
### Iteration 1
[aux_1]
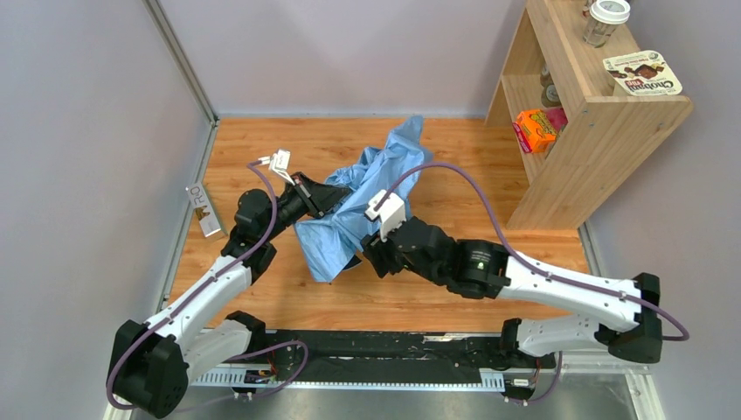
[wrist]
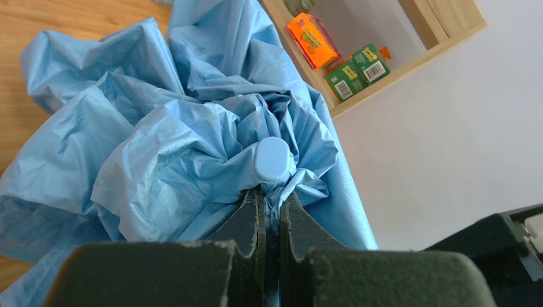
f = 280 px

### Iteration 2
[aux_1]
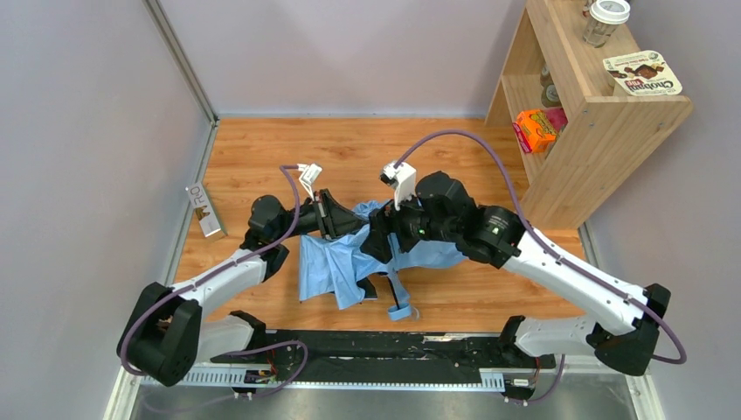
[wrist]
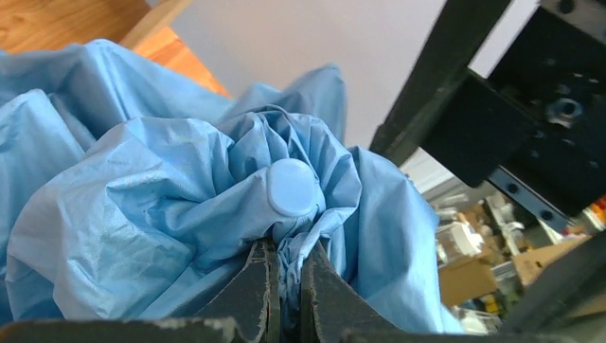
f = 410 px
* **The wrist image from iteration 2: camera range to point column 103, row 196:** 0.113 metres
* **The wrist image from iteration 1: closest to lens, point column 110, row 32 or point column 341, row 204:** point column 341, row 204
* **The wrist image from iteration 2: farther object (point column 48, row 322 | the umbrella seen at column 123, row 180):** the umbrella seen at column 123, row 180
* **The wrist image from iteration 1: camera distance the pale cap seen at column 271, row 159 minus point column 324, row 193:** -0.024 metres
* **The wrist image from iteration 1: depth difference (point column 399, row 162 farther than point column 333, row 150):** 0.610 metres
